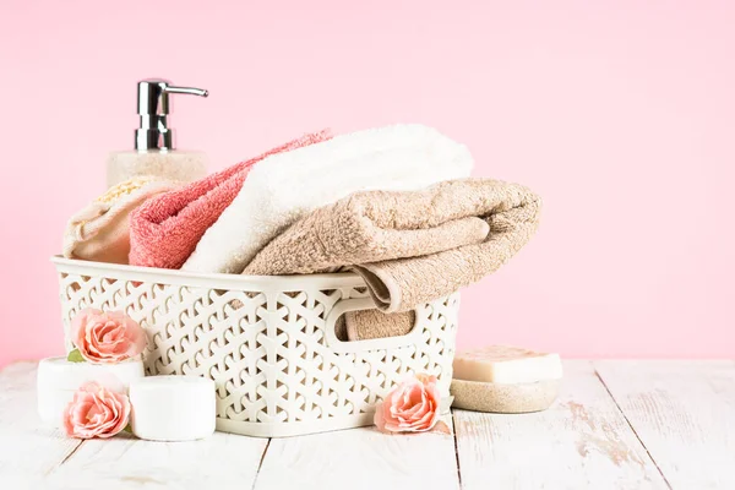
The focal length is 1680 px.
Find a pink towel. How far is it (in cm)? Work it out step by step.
Pixel: (191, 211)
Edge pixels: (130, 255), (326, 130)
Size in the image = √((326 - 130)² + (255 - 130)²) = 232 px
Actual size ≈ 17.2 cm
Depth = focal length · actual size / size in the image = 1680 · 17.2 / 232 = 124.6 cm
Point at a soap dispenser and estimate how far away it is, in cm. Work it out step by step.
Pixel: (157, 140)
Edge pixels: (151, 174), (165, 80)
Size in the image = √((165 - 151)² + (174 - 80)²) = 95 px
Actual size ≈ 8.3 cm
Depth = focal length · actual size / size in the image = 1680 · 8.3 / 95 = 146.8 cm
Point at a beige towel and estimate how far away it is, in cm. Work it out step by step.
Pixel: (408, 240)
Edge pixels: (244, 272), (538, 218)
Size in the image = √((538 - 244)² + (272 - 218)²) = 299 px
Actual size ≈ 21.2 cm
Depth = focal length · actual size / size in the image = 1680 · 21.2 / 299 = 119.1 cm
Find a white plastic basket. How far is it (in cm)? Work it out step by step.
Pixel: (266, 342)
Edge pixels: (60, 294), (450, 379)
Size in the image = √((450 - 60)² + (379 - 294)²) = 399 px
Actual size ≈ 29.2 cm
Depth = focal length · actual size / size in the image = 1680 · 29.2 / 399 = 122.9 cm
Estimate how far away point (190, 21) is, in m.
1.707
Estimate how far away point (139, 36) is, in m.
1.712
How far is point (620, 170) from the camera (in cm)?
171.0
